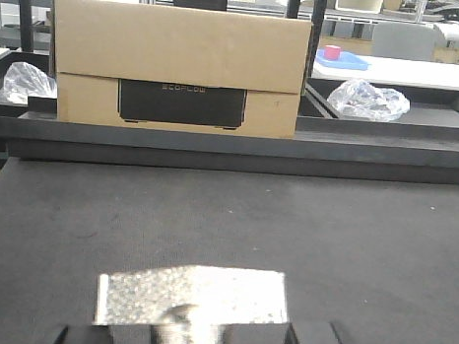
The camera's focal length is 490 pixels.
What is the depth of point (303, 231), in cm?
78.2
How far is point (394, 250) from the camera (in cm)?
76.0
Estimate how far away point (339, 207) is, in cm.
86.7
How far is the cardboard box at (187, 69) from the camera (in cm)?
87.1
